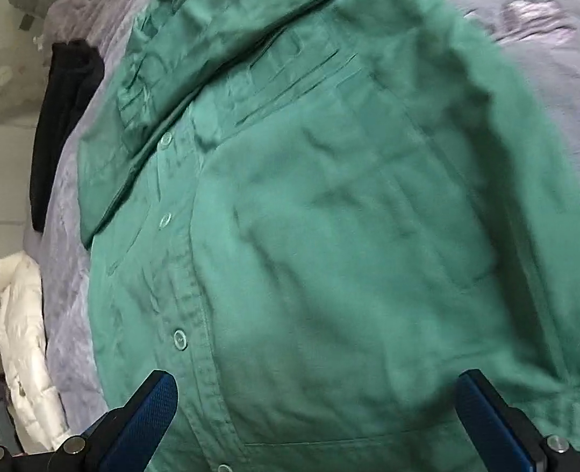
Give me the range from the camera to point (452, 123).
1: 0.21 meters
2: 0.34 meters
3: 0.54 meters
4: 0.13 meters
4
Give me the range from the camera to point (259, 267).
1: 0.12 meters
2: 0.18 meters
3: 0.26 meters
2
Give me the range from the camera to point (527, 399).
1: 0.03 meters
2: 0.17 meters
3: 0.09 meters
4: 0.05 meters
3
